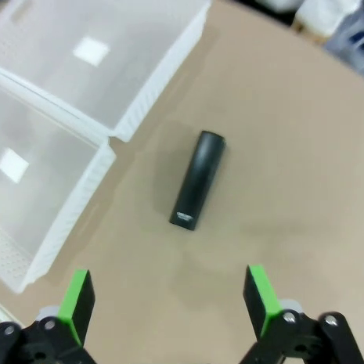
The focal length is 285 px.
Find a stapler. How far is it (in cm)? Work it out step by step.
Position in the image: (197, 180)
Endpoints: (181, 227), (215, 133)
Size in the image = √((215 − 181)² + (227 − 133)²) = 100 px
Actual size ≈ 11.0 cm
Distance from the camera = focal length × actual size / size in the image = 285 × 11.0 / 100 = 31.4 cm
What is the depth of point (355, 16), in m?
1.132
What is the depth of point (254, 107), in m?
0.352
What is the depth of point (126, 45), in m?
0.380
